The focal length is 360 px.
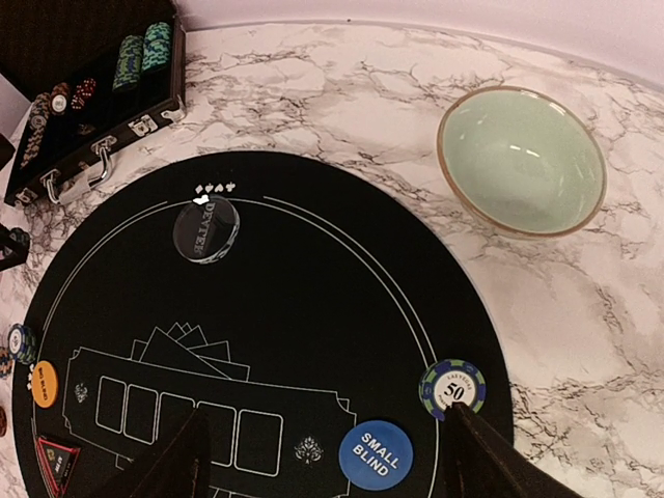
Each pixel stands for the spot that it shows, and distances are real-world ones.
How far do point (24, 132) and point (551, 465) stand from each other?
2.430ft

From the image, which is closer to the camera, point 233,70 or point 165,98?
point 165,98

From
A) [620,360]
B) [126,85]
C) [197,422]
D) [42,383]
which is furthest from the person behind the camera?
[126,85]

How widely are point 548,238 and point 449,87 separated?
0.197 meters

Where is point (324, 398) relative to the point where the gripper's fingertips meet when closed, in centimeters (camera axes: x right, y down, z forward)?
(-0.1, 5.1, 13.3)

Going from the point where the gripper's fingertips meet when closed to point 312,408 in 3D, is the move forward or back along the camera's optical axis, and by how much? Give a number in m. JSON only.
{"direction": "forward", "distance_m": 0.133}

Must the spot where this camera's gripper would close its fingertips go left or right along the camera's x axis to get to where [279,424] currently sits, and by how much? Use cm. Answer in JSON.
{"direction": "left", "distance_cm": 3.1}

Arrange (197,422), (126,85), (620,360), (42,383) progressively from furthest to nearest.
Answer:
1. (126,85)
2. (42,383)
3. (620,360)
4. (197,422)

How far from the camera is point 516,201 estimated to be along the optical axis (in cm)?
23.9

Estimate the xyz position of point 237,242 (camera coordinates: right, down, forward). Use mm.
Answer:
(-70, -3, 284)

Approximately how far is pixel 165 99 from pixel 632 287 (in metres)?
0.470

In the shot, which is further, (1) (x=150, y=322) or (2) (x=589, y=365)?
(1) (x=150, y=322)

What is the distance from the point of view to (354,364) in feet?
0.762

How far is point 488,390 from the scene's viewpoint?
8.16 inches

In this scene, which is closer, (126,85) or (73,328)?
(73,328)

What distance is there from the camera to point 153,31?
0.391 metres

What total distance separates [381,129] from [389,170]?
45 millimetres

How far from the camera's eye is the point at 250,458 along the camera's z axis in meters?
0.220

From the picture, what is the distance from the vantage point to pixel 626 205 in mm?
231

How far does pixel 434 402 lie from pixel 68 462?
32.6 centimetres

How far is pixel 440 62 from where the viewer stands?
1.055ft

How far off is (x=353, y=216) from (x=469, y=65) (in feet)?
0.687

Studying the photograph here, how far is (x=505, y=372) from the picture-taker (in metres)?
0.209

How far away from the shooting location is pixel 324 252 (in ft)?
0.873

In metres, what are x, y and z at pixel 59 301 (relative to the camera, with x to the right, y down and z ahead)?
(-0.279, 0.058, 0.305)

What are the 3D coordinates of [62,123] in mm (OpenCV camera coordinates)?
(-383, -180, 409)

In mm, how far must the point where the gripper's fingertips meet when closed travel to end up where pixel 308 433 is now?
147
